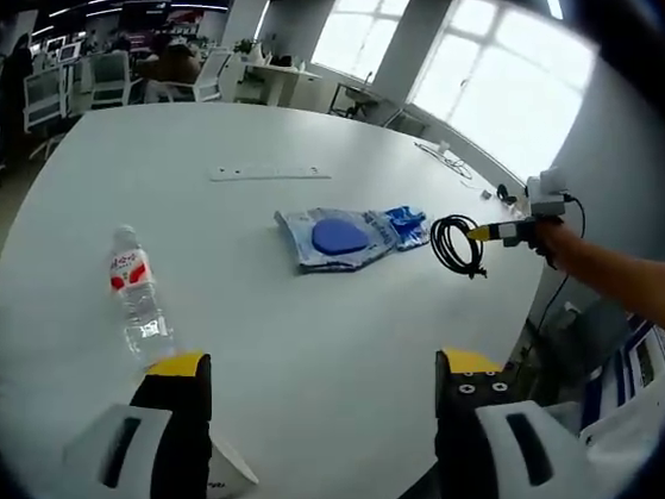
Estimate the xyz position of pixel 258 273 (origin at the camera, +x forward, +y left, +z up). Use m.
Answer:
(0.324, 0.098, -0.032)

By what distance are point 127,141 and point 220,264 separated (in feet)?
1.573

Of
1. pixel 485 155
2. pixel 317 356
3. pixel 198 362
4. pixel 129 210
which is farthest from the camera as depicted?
pixel 485 155

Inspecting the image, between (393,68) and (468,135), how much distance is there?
130.5 cm

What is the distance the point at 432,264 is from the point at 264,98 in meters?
4.318

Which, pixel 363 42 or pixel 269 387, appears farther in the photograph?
pixel 363 42

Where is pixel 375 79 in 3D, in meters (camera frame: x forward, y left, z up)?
(2.720, -0.586, 2.232)

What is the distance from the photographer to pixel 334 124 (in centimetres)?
102.0

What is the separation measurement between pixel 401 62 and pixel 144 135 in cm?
303.2

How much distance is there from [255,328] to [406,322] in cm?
21.8

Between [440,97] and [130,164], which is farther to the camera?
[440,97]

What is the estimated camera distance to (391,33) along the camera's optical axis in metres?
2.357

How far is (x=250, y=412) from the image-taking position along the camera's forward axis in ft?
0.646

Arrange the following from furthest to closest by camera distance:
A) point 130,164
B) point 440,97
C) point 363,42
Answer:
1. point 363,42
2. point 440,97
3. point 130,164

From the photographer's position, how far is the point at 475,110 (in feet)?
6.379

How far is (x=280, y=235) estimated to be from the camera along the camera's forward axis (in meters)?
0.391

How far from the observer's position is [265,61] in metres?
2.449

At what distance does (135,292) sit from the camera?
18.1 cm

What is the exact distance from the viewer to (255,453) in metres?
0.168

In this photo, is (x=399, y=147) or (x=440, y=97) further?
(x=440, y=97)

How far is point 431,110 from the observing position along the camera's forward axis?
234.2cm

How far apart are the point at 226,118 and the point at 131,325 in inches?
29.10

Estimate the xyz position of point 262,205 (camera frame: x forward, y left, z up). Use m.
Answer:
(0.429, 0.124, 0.078)
